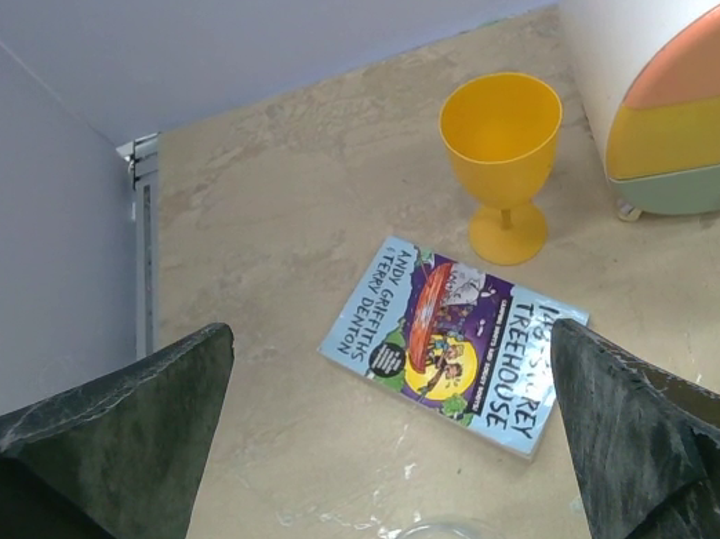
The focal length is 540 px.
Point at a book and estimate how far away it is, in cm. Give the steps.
Position in the image: (450, 335)
Edges: (424, 407), (480, 272)
Span in the image = √((480 − 424)² + (407 − 272)²) = 146 px
Actual span ≈ 12.8 cm
Distance = focal length × actual span / span in the image = 540 × 12.8 / 146 = 47.3 cm
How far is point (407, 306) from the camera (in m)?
0.48
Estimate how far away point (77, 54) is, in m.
0.57
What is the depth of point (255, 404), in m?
0.48
